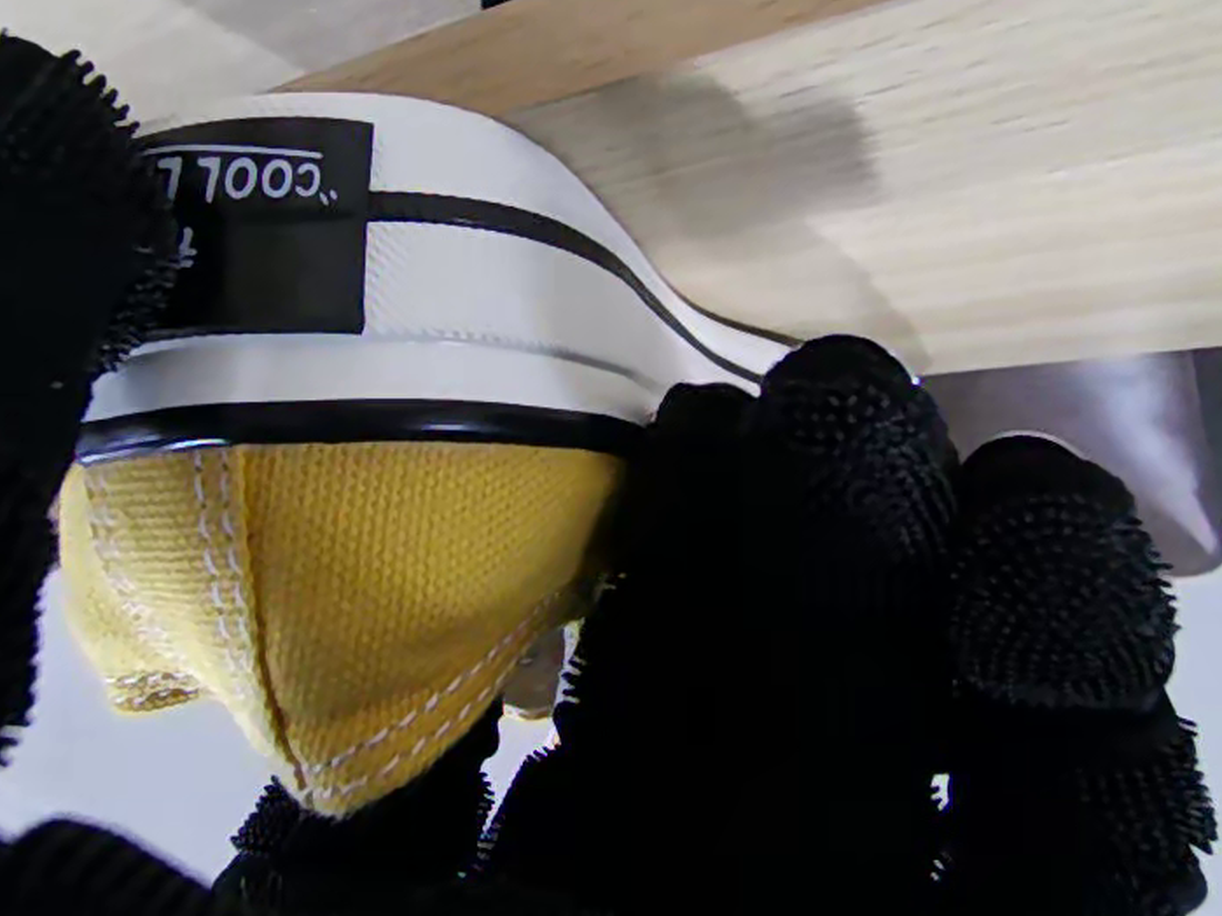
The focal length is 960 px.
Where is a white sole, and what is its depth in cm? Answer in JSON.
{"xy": [525, 341], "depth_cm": 10.0}
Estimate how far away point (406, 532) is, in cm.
9.3
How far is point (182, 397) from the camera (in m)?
0.090
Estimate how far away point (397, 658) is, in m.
0.093
